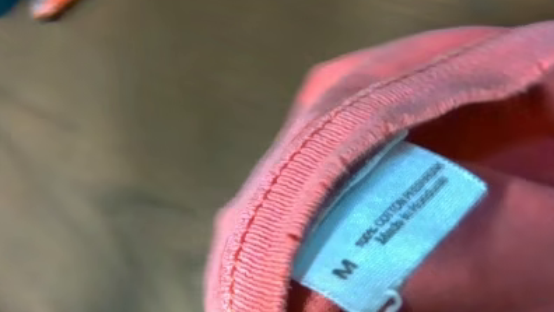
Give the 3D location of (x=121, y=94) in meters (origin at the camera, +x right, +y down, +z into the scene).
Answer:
(-0.125, -0.049, 0.368)

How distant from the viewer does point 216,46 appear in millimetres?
327

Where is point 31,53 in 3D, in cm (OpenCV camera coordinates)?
(-23.3, -9.7, 43.6)

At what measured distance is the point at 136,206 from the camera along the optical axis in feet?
1.13

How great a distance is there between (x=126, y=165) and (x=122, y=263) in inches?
2.98

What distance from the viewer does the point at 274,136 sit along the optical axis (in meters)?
0.29

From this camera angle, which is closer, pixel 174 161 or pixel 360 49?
pixel 360 49

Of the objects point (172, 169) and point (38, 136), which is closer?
point (172, 169)

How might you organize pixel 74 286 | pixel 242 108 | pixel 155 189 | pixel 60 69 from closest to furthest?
pixel 242 108
pixel 155 189
pixel 74 286
pixel 60 69

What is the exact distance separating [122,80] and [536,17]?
289 mm

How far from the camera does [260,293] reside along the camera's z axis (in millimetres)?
75

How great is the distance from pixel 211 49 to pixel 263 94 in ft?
0.19

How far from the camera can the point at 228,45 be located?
1.054 feet

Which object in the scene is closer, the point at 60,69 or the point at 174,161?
the point at 174,161

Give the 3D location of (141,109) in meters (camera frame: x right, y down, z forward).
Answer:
(-0.104, -0.035, 0.354)

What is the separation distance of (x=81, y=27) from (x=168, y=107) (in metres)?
0.13

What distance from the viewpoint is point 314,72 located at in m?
0.28

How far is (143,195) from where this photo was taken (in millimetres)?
342

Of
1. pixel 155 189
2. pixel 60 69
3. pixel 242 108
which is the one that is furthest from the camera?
pixel 60 69

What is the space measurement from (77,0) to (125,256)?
23.3 cm

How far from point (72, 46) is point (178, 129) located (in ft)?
0.50

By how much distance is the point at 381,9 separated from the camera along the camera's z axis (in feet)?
0.89

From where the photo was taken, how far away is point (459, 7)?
24.9 cm
